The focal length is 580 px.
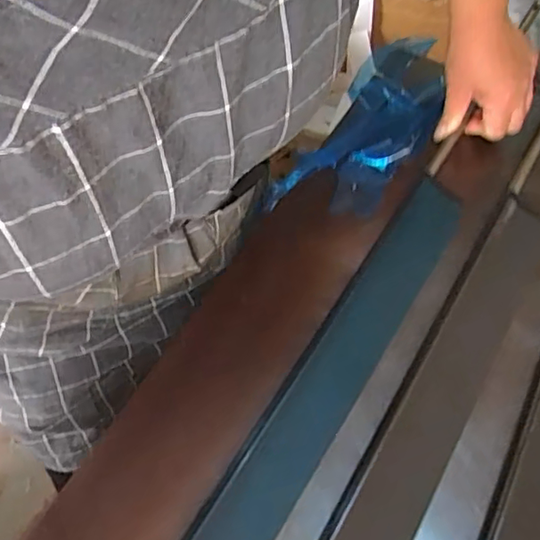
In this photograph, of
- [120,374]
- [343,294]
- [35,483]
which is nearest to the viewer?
[343,294]

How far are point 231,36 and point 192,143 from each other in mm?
55

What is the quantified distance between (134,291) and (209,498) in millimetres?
173

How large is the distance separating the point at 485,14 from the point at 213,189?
14.25 inches

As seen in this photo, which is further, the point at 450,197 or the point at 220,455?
the point at 450,197

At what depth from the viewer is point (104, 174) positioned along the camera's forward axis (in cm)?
25.2

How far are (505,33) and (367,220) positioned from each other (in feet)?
0.70

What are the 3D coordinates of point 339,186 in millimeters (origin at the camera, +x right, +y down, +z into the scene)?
(67, -80, 554)

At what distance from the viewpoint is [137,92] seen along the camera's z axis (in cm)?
23.2

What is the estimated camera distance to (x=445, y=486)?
1.312ft

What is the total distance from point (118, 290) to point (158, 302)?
0.355 ft

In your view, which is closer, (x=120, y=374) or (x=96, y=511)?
(x=96, y=511)

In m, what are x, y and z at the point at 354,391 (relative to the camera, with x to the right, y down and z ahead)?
(0.062, 0.090, 0.435)

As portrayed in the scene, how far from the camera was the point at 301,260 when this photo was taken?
1.660 ft

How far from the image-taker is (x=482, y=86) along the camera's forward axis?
0.56 m

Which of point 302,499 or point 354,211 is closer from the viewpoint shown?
point 302,499

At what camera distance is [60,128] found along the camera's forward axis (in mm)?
220

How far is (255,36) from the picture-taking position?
257 mm

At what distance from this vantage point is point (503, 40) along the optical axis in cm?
53.8

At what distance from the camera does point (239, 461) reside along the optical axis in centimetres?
40.0

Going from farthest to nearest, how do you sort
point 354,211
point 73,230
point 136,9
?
point 354,211
point 73,230
point 136,9

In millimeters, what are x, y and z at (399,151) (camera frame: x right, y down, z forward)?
(129, -117, 578)

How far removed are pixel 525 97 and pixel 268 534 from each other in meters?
0.46
